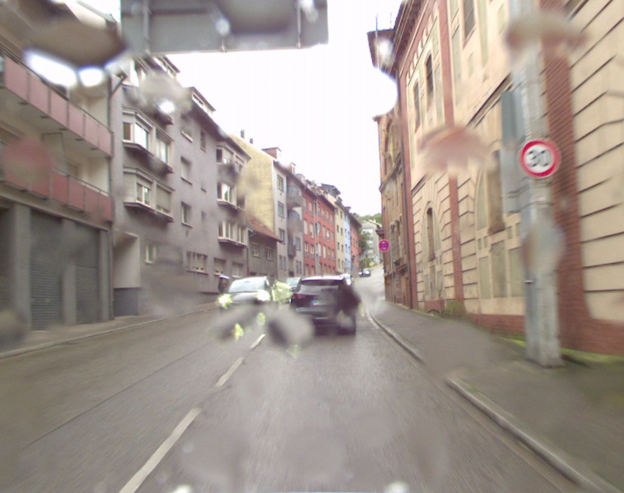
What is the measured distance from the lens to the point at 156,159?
29221mm

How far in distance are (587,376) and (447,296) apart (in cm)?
991

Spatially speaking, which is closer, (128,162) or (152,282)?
(128,162)

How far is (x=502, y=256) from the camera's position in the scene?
1234 cm

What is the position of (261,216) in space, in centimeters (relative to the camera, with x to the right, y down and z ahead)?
(-513, -289, 5764)

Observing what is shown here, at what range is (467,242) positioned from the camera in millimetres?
14984

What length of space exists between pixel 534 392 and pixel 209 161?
35583mm

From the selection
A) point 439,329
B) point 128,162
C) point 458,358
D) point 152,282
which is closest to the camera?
point 458,358

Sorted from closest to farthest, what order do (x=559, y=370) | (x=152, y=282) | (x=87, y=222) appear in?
1. (x=559, y=370)
2. (x=87, y=222)
3. (x=152, y=282)

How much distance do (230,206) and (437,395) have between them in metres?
37.3

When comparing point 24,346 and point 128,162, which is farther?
point 128,162

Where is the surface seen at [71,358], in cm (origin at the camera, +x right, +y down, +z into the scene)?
(-520, 239, 1216)

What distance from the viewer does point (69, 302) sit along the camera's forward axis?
20.6 m

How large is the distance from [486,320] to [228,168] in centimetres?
3241

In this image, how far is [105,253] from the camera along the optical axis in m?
24.0

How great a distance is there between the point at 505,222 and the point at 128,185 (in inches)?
759

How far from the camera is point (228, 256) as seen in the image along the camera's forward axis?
142 ft

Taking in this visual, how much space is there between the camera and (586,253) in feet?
28.0

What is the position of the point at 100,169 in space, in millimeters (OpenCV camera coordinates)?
(-9120, -3242, 24662)

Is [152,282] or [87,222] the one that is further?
[152,282]

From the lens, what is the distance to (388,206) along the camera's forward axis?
29.8 m

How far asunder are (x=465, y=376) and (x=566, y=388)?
1578mm

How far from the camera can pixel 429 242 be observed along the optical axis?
19973 mm
